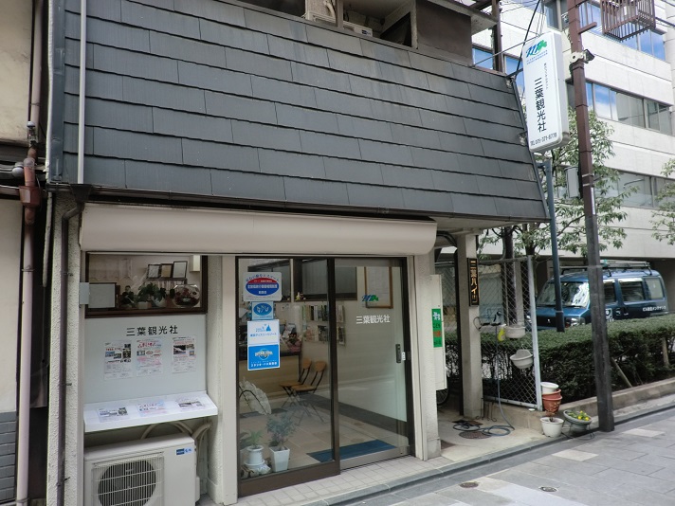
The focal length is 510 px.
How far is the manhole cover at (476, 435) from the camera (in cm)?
575.2
